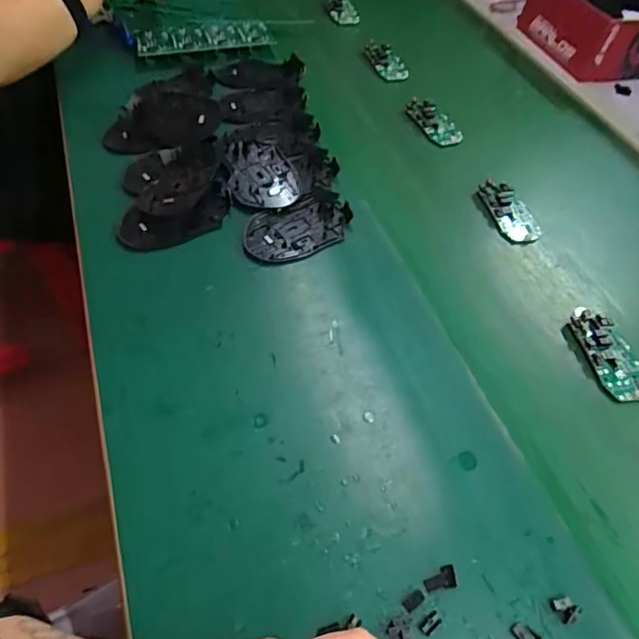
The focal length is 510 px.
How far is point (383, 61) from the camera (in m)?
0.752
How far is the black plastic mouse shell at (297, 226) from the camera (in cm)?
52.3
